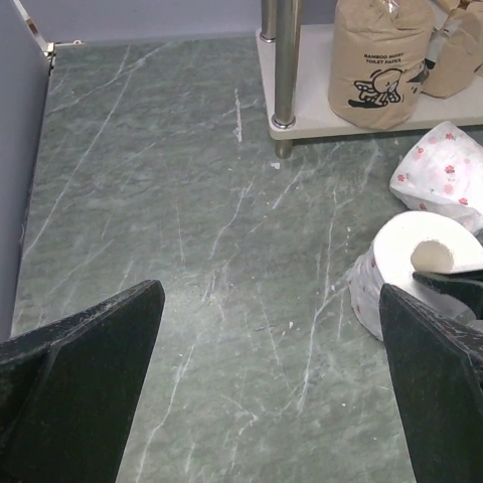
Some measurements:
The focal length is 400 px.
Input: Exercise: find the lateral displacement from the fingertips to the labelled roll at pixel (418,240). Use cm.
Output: Right 12.2 cm
